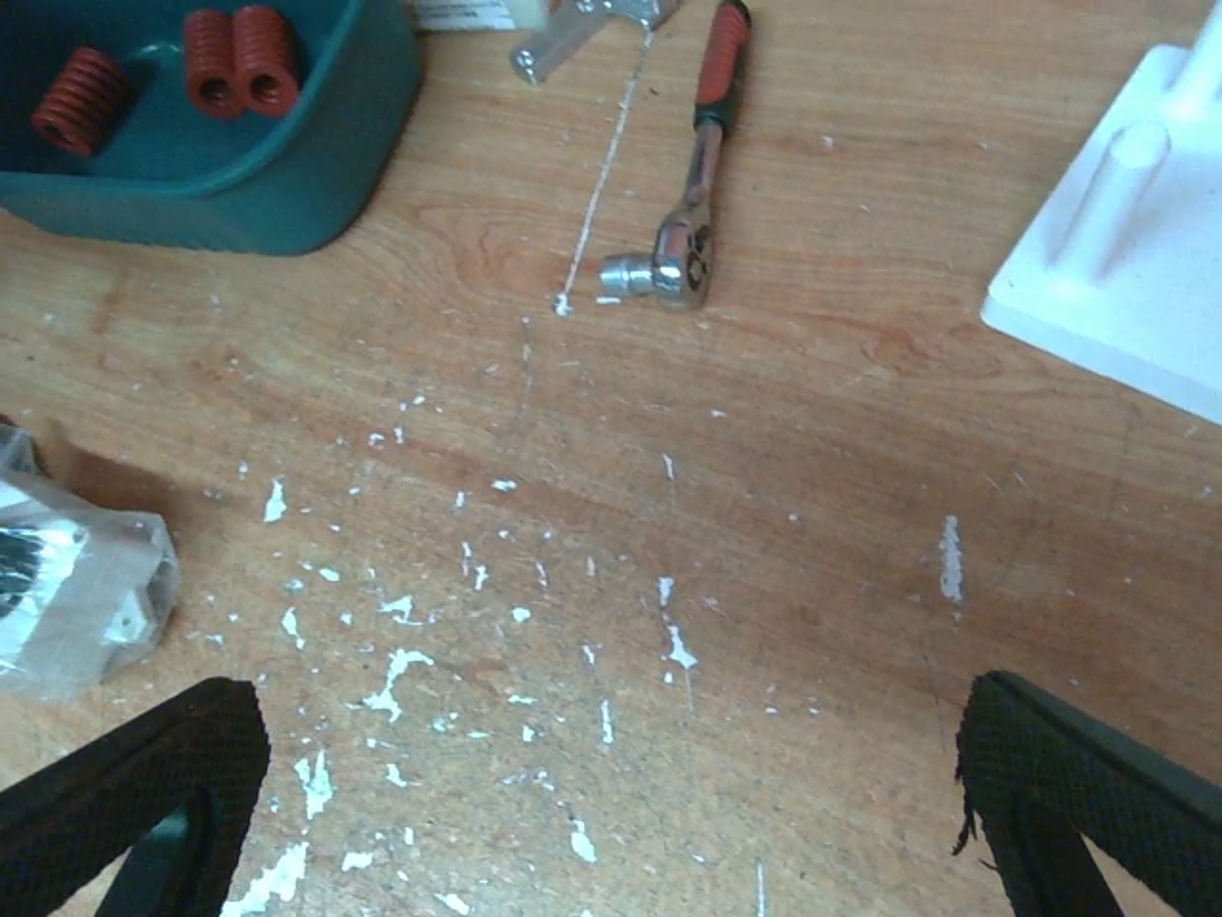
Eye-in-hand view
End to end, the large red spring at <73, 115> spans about 5.6 centimeters.
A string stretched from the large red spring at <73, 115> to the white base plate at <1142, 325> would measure 51.2 centimeters.
